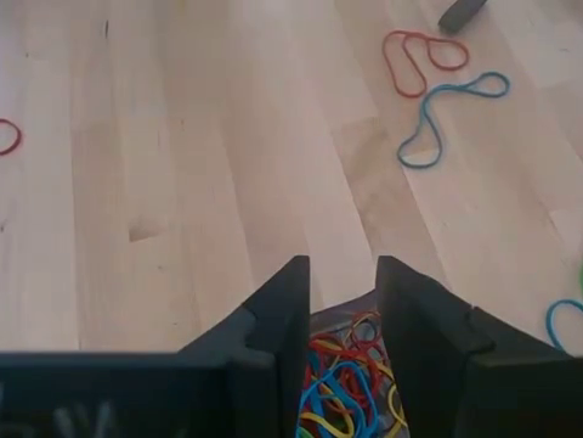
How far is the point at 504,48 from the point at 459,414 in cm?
39.3

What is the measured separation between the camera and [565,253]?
282 millimetres

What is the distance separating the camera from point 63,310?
308 mm

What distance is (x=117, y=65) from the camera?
0.403 metres

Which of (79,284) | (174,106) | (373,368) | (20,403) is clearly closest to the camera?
(20,403)

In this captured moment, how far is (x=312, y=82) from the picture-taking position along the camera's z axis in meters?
0.368

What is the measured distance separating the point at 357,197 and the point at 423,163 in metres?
0.063

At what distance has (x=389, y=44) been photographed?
375 millimetres

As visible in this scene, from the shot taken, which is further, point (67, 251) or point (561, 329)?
point (67, 251)

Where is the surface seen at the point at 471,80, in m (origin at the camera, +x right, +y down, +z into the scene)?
(0.164, -0.125, 0.349)

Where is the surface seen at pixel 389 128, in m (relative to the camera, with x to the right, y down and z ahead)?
(0.086, -0.079, 0.340)

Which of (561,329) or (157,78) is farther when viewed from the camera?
(157,78)

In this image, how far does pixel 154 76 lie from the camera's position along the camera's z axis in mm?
392

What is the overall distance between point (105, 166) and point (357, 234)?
233mm

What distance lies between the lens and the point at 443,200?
1.012 ft

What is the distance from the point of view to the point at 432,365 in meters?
0.071

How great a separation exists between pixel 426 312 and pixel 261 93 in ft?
1.082

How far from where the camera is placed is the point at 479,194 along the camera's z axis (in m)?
0.307

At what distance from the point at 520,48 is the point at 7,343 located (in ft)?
1.650

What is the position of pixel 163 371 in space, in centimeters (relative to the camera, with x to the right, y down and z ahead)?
(-1.1, 1.3, 3.3)

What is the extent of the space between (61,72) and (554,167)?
0.474 metres

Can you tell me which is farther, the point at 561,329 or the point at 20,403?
the point at 561,329

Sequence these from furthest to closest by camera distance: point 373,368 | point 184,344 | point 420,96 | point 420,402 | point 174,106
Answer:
point 174,106 → point 420,96 → point 184,344 → point 373,368 → point 420,402
